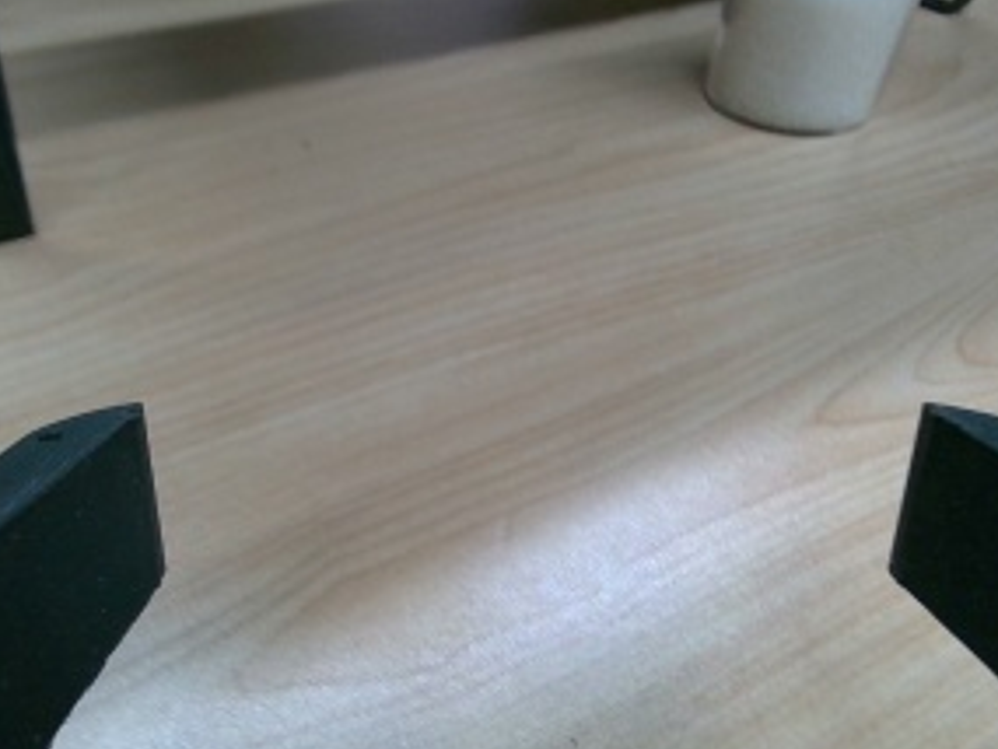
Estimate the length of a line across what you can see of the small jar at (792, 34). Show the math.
Actual size ≈ 7.9 cm
Opposite edges: (721, 19), (892, 57)
Size in the image = sqrt((892 - 721)^2 + (57 - 19)^2) = 175 px
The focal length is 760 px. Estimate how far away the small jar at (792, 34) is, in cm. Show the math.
Distance from the camera = focal length * actual size / size in the image = 760 * 7.9 / 175 = 34.3 cm
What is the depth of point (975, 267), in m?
0.292
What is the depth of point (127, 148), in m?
0.357
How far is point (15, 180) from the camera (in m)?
0.293
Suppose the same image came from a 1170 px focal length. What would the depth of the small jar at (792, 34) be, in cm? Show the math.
Distance from the camera = focal length * actual size / size in the image = 1170 * 7.9 / 175 = 52.8 cm
